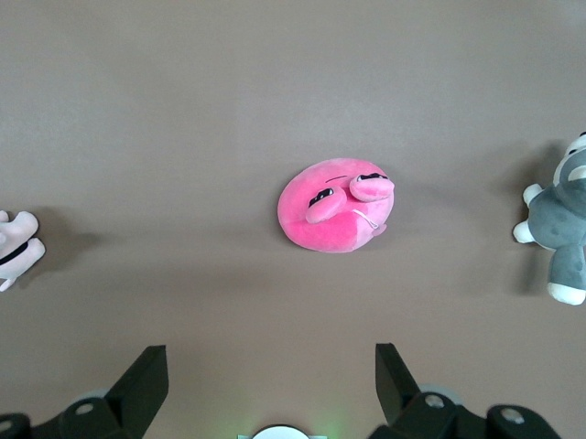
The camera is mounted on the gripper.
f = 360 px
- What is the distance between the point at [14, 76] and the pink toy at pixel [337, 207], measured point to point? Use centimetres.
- 61.1 centimetres.
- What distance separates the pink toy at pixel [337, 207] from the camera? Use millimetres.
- 481 millimetres.
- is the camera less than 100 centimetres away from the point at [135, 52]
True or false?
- True.
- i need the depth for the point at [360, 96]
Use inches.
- 24.8 inches.
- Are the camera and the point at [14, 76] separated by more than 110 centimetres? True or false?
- False.
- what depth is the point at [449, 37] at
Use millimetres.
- 618 millimetres.
